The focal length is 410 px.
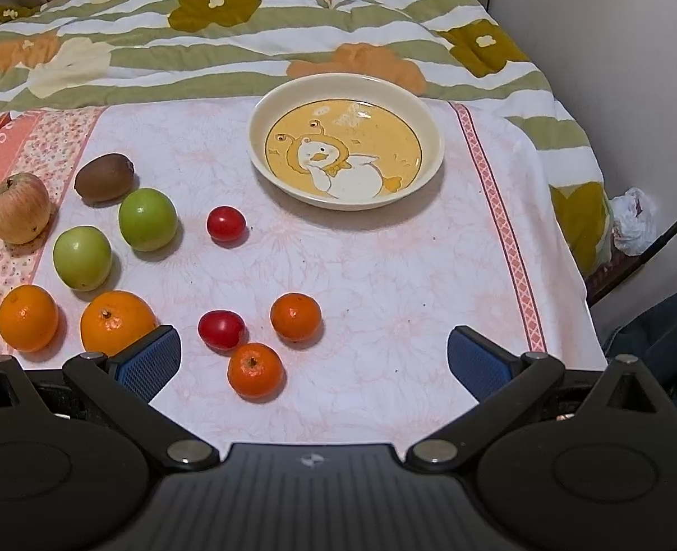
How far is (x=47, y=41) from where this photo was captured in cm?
80.5

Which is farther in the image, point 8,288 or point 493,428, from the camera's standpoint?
point 8,288

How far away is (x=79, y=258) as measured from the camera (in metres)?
0.29

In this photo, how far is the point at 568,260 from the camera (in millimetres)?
317

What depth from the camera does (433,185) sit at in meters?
0.41

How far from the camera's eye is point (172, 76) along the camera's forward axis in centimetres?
77.1

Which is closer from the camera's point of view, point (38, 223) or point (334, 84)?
point (38, 223)

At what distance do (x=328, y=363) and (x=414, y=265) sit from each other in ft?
0.38

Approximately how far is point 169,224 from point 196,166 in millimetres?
101

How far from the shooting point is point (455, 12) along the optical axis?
0.93 meters

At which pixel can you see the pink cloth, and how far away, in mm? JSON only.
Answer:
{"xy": [360, 267], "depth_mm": 356}

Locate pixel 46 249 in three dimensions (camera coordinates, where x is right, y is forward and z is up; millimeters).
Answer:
(-289, 343, 18)

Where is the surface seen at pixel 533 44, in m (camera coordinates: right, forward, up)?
(0.648, 1.092, 0.717)

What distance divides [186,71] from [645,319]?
1.01 metres

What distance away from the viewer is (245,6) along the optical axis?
0.84m

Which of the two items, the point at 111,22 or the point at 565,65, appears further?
the point at 565,65

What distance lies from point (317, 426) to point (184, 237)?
0.20m

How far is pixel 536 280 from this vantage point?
35.7 centimetres
